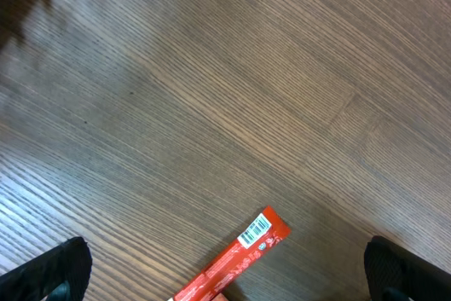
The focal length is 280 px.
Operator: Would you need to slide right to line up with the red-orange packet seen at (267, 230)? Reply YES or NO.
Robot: YES.
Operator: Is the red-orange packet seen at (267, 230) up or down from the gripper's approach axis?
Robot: Down.
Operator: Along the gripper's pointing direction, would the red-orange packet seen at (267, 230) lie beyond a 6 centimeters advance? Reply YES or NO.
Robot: YES.
